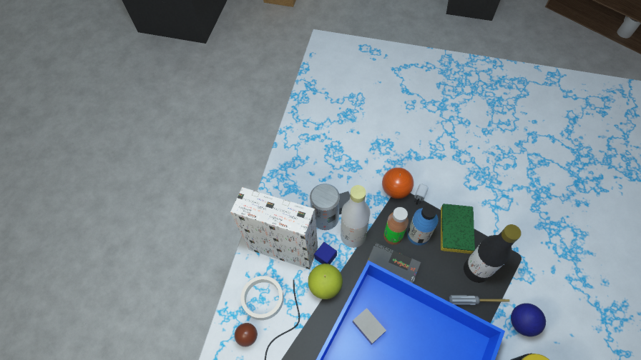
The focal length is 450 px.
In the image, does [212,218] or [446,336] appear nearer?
[446,336]

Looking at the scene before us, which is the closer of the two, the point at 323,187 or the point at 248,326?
the point at 248,326

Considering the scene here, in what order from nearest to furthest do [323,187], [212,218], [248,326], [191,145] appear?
[248,326] < [323,187] < [212,218] < [191,145]

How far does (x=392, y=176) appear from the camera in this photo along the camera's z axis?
1065 mm

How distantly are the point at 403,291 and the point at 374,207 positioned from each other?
0.715 feet

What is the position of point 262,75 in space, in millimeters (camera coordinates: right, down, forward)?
(-277, -505, 2168)

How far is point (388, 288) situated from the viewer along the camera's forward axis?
3.293ft

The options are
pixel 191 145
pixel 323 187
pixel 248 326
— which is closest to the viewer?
pixel 248 326

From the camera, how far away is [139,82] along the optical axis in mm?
2165

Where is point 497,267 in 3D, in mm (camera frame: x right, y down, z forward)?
(358, 177, 910)

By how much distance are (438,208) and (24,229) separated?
164.8 cm

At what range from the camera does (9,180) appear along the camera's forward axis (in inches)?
75.71

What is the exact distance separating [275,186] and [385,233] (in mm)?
302

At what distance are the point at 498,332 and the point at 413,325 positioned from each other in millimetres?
172

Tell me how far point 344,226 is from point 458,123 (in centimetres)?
47.7

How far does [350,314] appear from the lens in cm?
97.9

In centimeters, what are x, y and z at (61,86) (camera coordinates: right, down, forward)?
(-124.8, -45.3, 216.6)

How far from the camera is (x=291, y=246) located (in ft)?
3.036

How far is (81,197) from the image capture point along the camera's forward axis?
1876 mm

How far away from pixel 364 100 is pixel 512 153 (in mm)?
416

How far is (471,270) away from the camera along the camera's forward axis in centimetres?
97.7

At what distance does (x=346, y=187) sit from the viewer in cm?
113.1

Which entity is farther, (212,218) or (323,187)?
(212,218)
